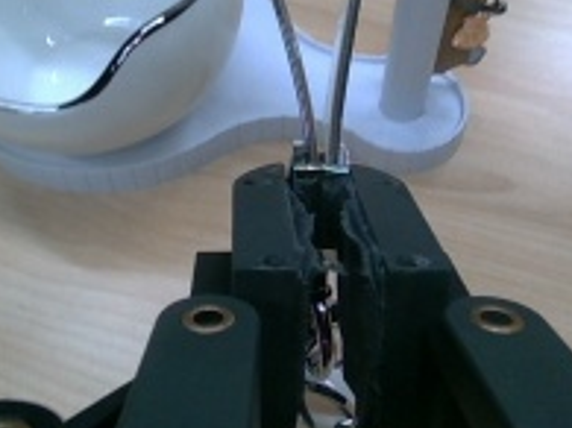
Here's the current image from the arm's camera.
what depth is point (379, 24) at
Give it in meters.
0.331 metres.
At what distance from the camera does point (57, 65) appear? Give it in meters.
0.293 metres.
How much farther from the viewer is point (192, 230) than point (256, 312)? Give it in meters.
0.193 metres.
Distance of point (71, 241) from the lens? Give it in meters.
0.264 metres.
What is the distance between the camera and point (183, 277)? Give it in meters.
0.255 metres.
